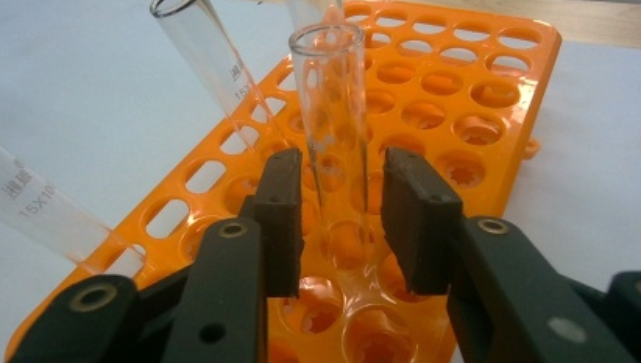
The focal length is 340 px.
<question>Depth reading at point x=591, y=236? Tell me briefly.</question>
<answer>Close to 15.4 cm.</answer>
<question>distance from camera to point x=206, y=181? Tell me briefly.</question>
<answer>Close to 14.6 cm.</answer>
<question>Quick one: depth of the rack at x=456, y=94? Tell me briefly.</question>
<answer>About 14.9 cm.</answer>
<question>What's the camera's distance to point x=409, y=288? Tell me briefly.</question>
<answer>8.1 cm, roughly.</answer>
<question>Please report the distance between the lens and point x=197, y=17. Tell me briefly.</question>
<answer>9.0 cm from the camera.</answer>
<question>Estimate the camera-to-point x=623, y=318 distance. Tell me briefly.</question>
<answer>Around 5.7 cm.</answer>
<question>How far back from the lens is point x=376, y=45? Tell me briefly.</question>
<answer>About 18.4 cm from the camera.</answer>
